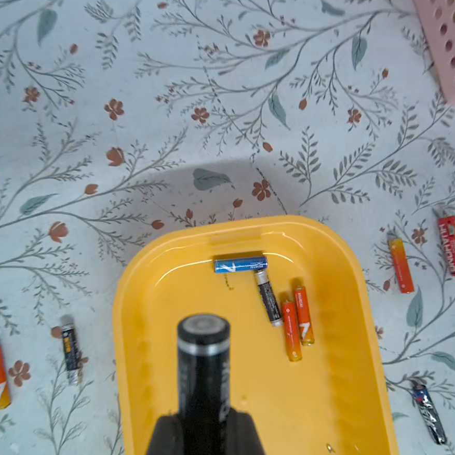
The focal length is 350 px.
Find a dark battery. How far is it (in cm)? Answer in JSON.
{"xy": [203, 330], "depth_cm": 7.6}
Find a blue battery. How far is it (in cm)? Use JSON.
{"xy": [231, 265], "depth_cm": 27.7}
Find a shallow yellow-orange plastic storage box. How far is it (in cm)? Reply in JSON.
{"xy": [317, 401], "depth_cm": 27.5}
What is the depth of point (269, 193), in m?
0.297
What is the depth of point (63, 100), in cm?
29.7
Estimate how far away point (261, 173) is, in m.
0.297
